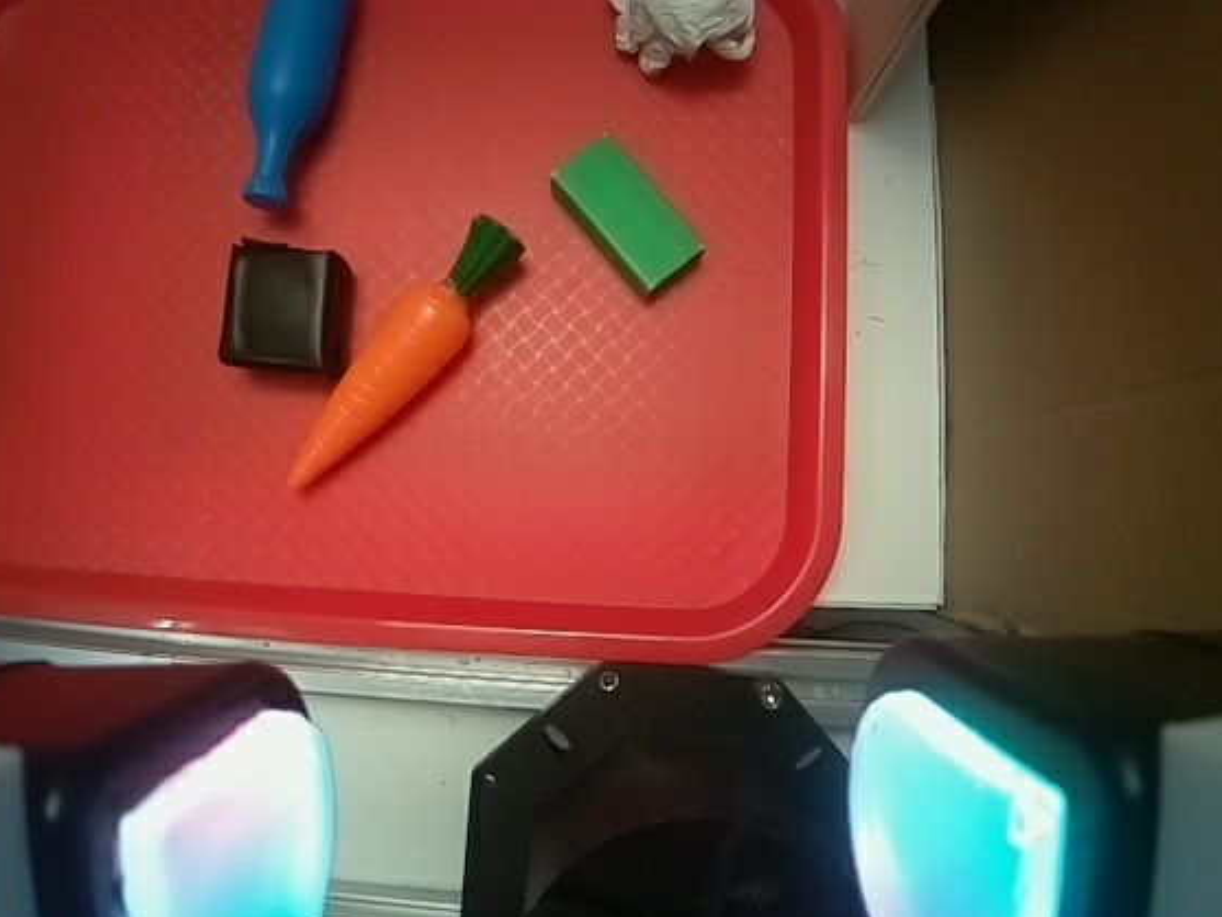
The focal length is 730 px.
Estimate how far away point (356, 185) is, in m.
0.304
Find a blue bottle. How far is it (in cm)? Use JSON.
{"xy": [299, 62], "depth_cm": 28.3}
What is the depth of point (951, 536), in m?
0.290
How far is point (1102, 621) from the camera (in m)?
0.210
